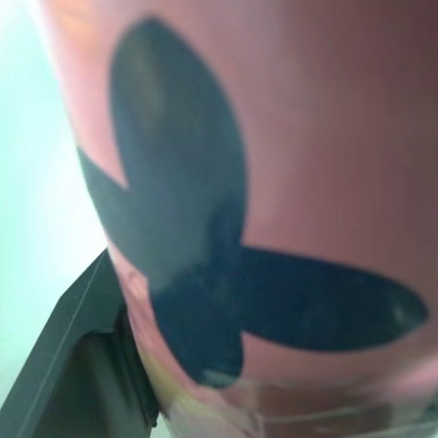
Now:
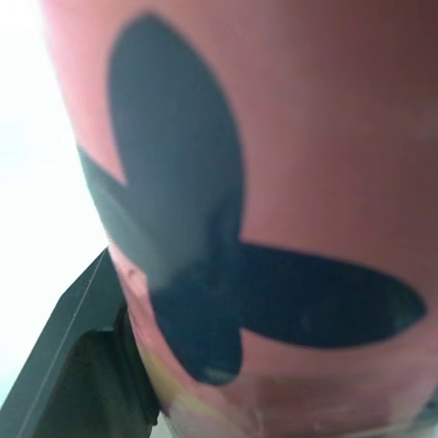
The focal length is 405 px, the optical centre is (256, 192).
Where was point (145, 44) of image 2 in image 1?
moved
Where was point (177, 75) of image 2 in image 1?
moved
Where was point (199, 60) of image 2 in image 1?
moved
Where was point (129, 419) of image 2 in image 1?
on the gripper
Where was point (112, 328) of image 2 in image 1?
on the gripper
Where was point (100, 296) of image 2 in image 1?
on the gripper
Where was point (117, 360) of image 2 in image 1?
on the gripper
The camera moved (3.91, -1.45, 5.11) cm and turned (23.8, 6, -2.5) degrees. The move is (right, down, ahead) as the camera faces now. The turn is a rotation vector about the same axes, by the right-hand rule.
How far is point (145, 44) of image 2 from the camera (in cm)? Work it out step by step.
Match in image 1: it moved, so can't triangulate
Depth by eye: about 4.0 cm
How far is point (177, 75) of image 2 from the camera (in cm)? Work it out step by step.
Match in image 1: it moved, so can't triangulate
Depth by eye: about 4.1 cm
